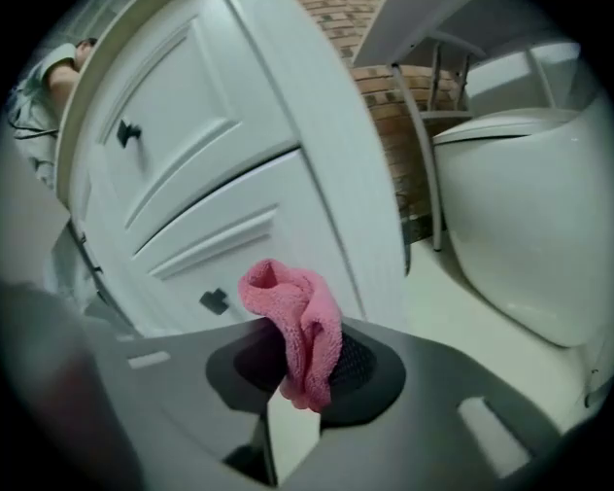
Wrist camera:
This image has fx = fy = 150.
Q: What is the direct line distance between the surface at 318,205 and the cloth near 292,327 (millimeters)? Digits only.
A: 79
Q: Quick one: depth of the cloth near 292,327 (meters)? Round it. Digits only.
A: 0.08
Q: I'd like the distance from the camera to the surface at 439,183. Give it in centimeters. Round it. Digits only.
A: 40
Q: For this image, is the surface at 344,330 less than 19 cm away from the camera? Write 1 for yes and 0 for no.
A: 1
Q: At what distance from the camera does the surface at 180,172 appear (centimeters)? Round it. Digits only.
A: 9
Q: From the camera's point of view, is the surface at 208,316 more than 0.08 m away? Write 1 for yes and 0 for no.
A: 1
